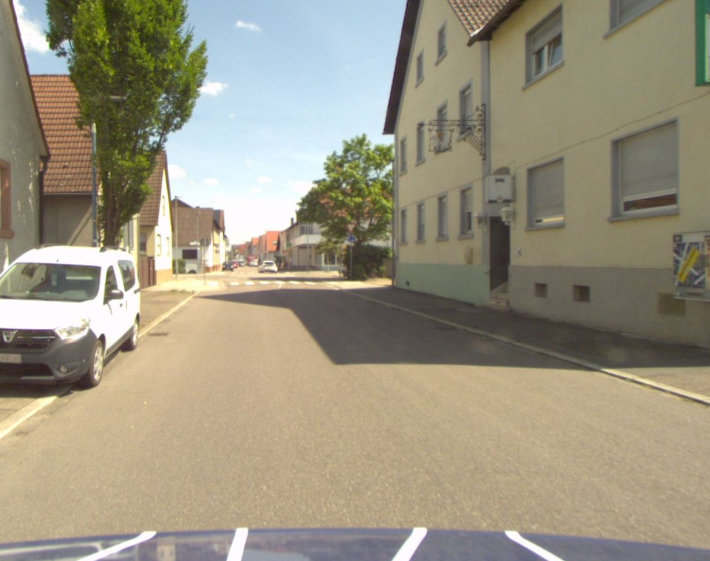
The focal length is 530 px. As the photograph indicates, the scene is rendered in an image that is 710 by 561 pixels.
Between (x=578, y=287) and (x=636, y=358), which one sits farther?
(x=578, y=287)

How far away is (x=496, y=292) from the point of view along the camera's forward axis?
1682 centimetres

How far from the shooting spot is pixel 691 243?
9138 millimetres

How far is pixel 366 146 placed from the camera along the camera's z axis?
40.1 meters

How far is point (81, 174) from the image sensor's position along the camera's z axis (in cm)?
1673

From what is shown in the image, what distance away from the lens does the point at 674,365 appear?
890 centimetres

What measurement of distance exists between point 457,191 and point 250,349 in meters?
12.1

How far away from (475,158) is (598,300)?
7366 mm

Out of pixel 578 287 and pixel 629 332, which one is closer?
pixel 629 332

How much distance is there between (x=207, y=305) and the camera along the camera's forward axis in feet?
61.2

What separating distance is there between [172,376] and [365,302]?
44.1 feet

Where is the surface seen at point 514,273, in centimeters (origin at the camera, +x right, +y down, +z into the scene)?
(402, -19, 1546)

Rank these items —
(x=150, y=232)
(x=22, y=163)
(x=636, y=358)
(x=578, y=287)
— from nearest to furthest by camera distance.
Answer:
(x=636, y=358) → (x=22, y=163) → (x=578, y=287) → (x=150, y=232)

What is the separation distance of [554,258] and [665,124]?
4.06 m

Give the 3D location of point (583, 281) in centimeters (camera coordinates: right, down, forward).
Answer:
(460, 0, 1250)

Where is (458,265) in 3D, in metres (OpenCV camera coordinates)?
(3.28, -0.54, 19.44)

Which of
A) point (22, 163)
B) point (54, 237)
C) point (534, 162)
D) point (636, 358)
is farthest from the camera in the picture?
point (54, 237)

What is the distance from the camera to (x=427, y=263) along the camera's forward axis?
22862 mm

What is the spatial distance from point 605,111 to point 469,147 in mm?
6886

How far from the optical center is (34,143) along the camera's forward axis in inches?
441

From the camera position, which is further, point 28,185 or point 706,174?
point 28,185

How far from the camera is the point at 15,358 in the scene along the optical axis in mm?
5188

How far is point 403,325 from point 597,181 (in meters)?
5.21
